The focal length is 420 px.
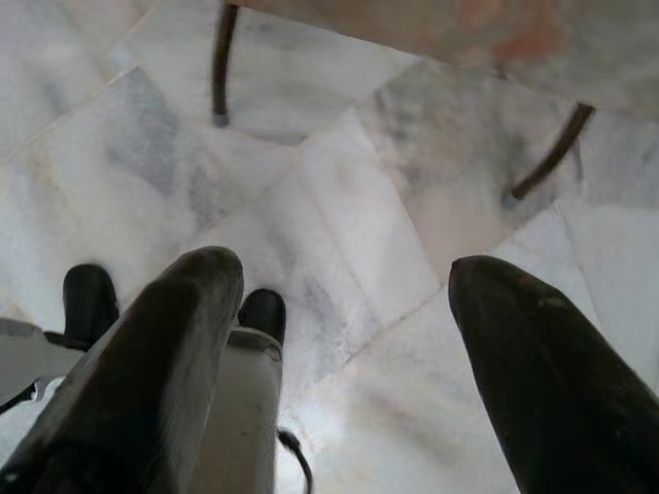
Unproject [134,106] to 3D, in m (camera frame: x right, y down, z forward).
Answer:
(-0.294, -0.199, 0.622)

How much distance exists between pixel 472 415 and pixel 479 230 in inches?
11.49

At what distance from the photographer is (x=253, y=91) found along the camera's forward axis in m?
0.63

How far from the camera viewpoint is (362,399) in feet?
2.09

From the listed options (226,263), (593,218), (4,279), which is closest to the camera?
(226,263)

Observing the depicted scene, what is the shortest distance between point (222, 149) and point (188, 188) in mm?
78

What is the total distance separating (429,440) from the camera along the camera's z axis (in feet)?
2.10

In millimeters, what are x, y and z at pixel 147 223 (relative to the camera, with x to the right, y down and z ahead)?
(-273, -22, 620)

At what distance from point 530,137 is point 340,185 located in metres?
0.31

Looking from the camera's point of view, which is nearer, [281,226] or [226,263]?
[226,263]

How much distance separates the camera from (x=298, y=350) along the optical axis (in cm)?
63.2

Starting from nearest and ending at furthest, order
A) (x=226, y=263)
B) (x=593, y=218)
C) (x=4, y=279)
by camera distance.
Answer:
(x=226, y=263) → (x=4, y=279) → (x=593, y=218)

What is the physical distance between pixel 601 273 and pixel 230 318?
72.8 cm

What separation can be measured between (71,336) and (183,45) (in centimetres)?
45.4

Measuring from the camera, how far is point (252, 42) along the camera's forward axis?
63.1 centimetres

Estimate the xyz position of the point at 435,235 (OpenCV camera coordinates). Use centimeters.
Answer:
(16.5, -0.5, 64.4)

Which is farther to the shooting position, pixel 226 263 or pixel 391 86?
pixel 391 86

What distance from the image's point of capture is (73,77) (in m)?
0.62

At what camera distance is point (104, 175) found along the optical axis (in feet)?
2.03

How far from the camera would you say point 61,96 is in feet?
2.03

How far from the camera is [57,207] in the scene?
0.61m

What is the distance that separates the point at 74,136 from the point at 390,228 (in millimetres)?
498
